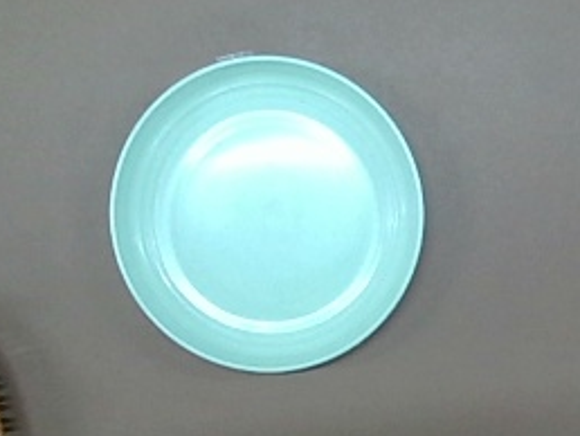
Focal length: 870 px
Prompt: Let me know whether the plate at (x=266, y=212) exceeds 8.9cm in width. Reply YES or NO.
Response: YES

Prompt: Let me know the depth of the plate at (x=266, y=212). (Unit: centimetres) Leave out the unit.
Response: 56.7

